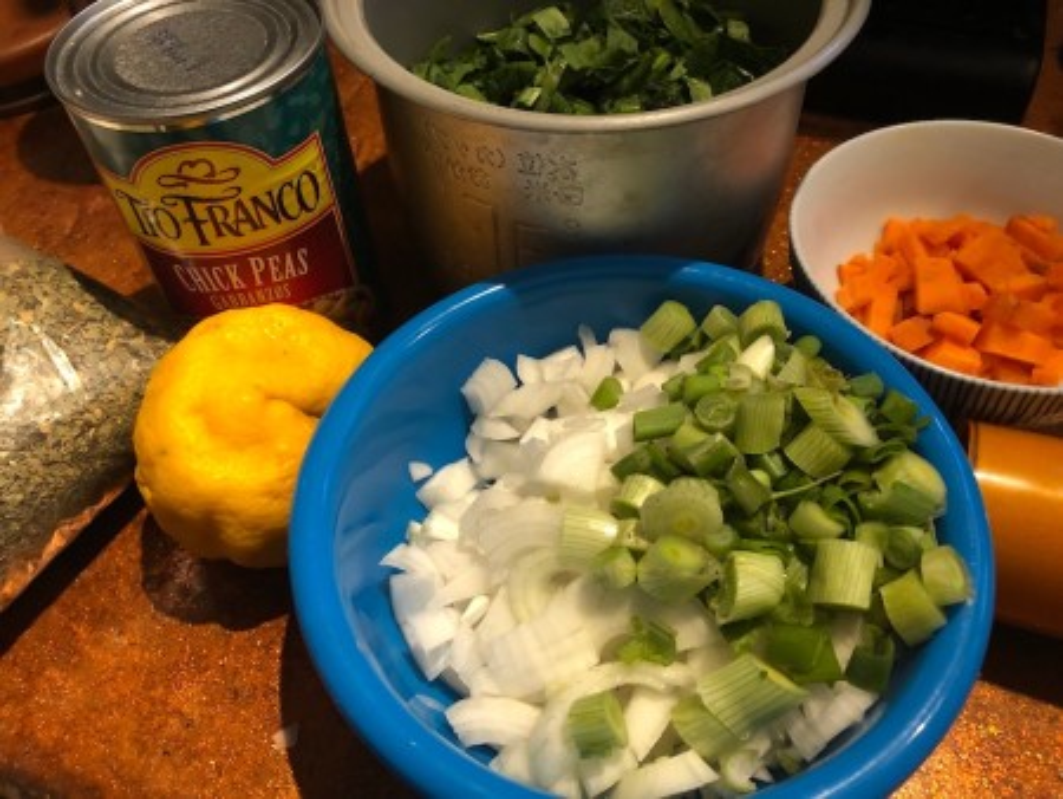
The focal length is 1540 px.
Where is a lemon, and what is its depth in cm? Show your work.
Location: (237, 426)
Endpoints: (185, 547), (291, 306)
Apparent span = sqrt((291 - 185)^2 + (547 - 306)^2) = 263 px
True span ≈ 7.4 cm
Depth = focal length * true span / apparent span = 1540 * 7.4 / 263 = 43.3 cm
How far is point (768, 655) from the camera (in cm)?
37.3
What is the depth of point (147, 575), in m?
0.469
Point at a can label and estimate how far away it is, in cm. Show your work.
Location: (237, 225)
Endpoints: (114, 197), (348, 247)
Apparent span = sqrt((348 - 114)^2 + (247 - 197)^2) = 239 px
True span ≈ 6.9 cm
Depth = focal length * true span / apparent span = 1540 * 6.9 / 239 = 44.5 cm
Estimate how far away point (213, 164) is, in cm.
42.5
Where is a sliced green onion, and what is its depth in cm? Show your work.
Location: (747, 693)
Endpoints: (698, 693), (804, 696)
Apparent span = sqrt((804 - 698)^2 + (696 - 693)^2) = 106 px
True span ≈ 2.5 cm
Depth = focal length * true span / apparent span = 1540 * 2.5 / 106 = 36.3 cm
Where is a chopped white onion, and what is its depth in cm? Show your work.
Location: (492, 719)
Endpoints: (447, 719), (537, 719)
Apparent span = 537 - 447 = 90 px
True span ≈ 2.2 cm
Depth = focal length * true span / apparent span = 1540 * 2.2 / 90 = 37.6 cm
